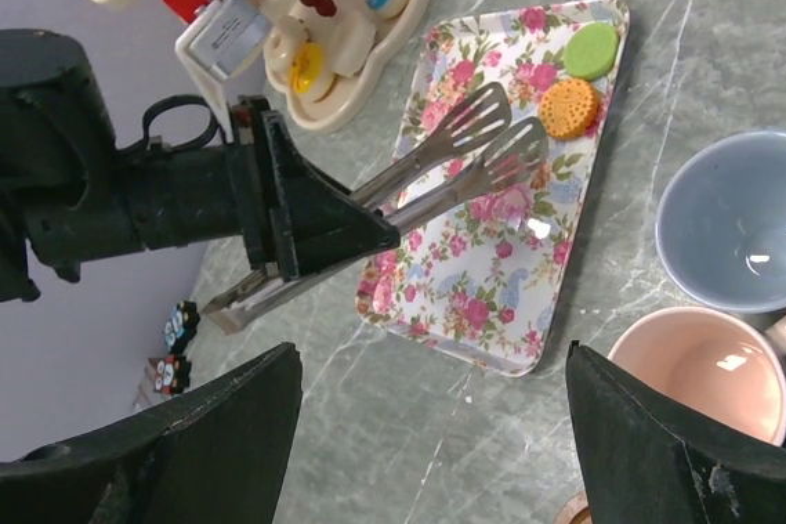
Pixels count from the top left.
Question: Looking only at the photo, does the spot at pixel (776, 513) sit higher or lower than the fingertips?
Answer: In the photo, the spot at pixel (776, 513) appears lower than the fingertips.

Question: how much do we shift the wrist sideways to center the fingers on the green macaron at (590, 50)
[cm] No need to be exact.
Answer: Roughly 11 cm to the right for the green macaron at (590, 50).

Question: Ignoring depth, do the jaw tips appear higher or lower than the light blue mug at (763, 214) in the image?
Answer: In the image, the jaw tips appear lower than the light blue mug at (763, 214).

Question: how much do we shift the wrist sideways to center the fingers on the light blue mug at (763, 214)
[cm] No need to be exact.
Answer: Roughly 17 cm to the right for the light blue mug at (763, 214).

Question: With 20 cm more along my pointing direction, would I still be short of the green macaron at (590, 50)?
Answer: yes

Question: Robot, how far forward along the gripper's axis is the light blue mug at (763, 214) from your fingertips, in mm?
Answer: I'd say 140 mm.

